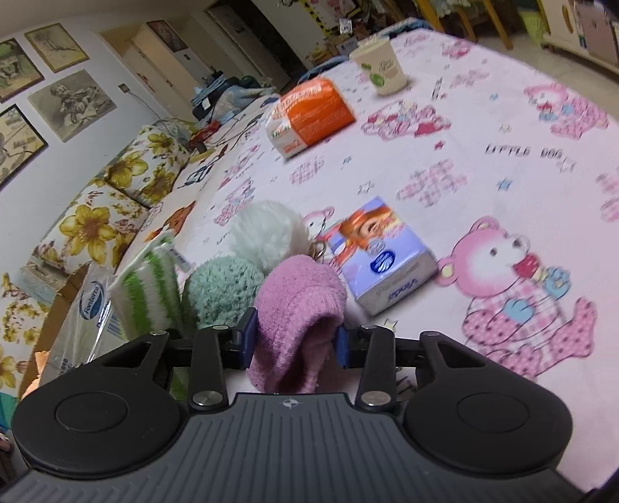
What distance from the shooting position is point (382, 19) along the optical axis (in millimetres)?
2442

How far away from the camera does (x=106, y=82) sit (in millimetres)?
1302

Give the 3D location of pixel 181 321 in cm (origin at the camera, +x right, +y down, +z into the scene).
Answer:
(-6.6, 4.2, 15.4)

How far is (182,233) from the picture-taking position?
0.703 m

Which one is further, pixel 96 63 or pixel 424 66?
pixel 96 63

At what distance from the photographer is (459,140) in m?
0.186

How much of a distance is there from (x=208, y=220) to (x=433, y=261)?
1.067ft

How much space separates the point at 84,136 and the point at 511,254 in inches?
66.28

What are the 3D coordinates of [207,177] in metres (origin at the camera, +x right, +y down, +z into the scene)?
(-0.303, -0.247, 0.945)

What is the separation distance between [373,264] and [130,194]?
47.90 inches

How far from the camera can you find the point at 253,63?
3.225m

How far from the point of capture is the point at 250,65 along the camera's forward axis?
3.214 metres

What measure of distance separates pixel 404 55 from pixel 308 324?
0.528m

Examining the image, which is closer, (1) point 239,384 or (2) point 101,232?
(1) point 239,384

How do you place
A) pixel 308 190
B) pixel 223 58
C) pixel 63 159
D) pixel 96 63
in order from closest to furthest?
1. pixel 308 190
2. pixel 63 159
3. pixel 96 63
4. pixel 223 58

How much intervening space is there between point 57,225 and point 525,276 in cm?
113.5

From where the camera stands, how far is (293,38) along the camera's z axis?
9.254 ft

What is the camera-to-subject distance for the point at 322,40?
2.767 m

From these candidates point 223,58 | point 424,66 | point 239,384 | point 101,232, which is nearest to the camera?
point 239,384

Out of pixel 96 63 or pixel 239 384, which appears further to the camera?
pixel 96 63

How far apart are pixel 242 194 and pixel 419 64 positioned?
0.333 m

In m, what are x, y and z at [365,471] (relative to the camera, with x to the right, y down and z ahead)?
(0.012, 0.040, 0.039)

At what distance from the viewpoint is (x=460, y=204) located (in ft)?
0.494
